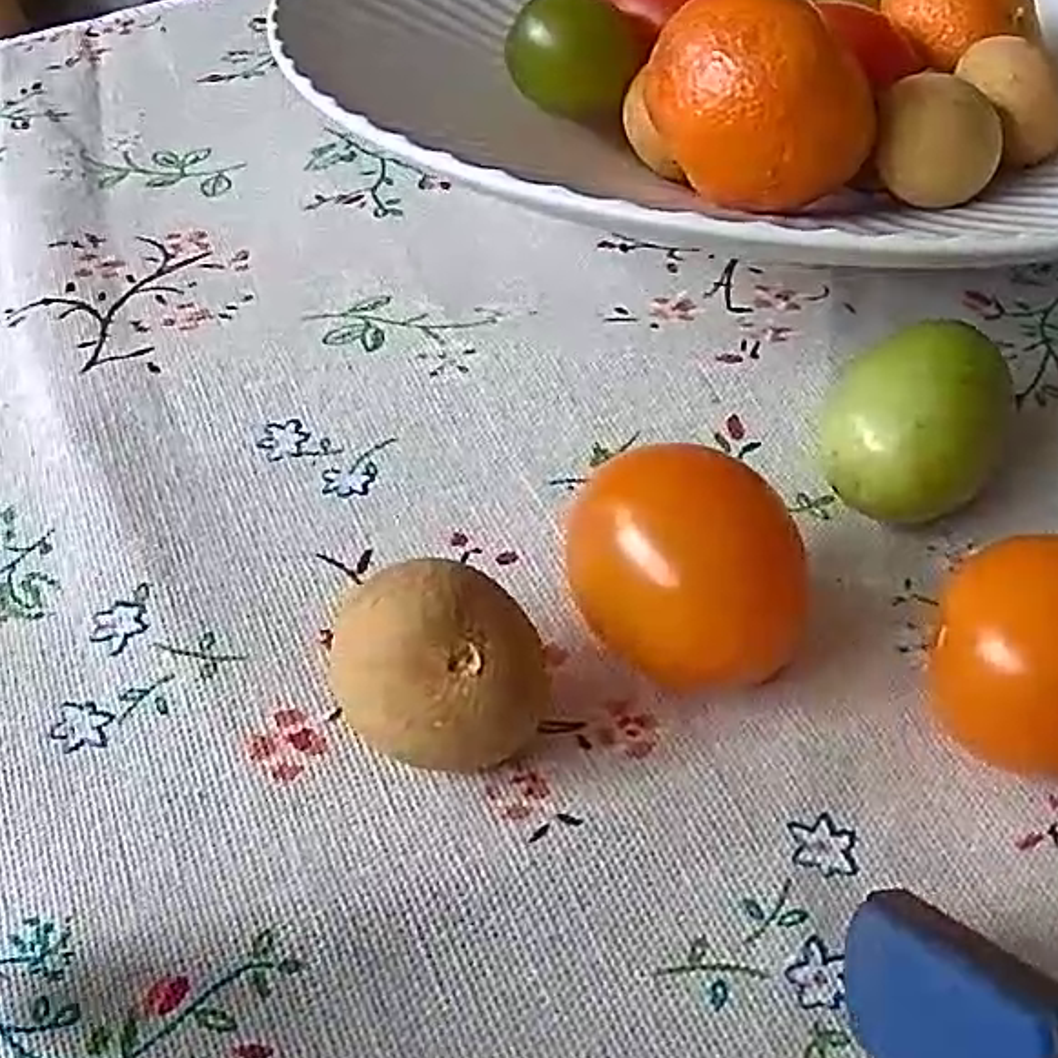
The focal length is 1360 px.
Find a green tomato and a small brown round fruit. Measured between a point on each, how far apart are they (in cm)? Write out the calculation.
Green tomato: at (911, 432), depth ≈ 18.4 cm
Small brown round fruit: at (436, 654), depth ≈ 16.0 cm
Difference across the image ≈ 7.4 cm
Depth difference = 18.4 - 16.0 = 2.4 cm
Total distance = sqrt(difference across the image^2 + depth difference^2) = sqrt(7.4^2 + 2.4^2) = 7.8 cm
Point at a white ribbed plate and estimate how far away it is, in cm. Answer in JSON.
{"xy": [385, 20], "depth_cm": 26.9}
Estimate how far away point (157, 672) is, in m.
0.19
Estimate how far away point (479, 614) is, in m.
0.16
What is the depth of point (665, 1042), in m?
0.14
